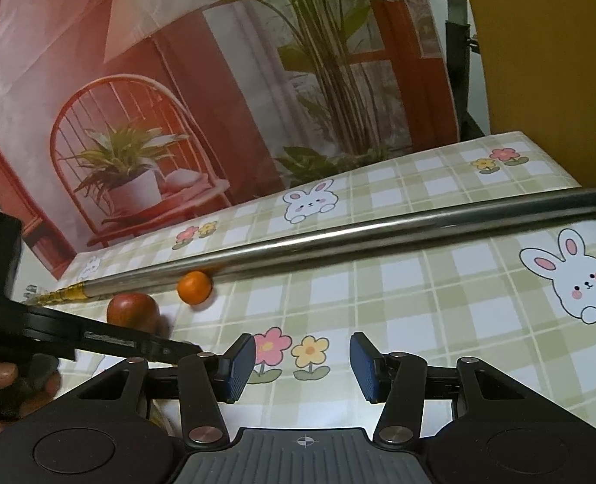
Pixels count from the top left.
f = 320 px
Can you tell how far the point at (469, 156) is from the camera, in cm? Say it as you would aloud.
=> thirty-seven centimetres
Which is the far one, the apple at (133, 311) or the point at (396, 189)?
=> the point at (396, 189)
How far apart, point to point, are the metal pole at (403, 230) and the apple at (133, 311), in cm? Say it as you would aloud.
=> twenty-eight centimetres
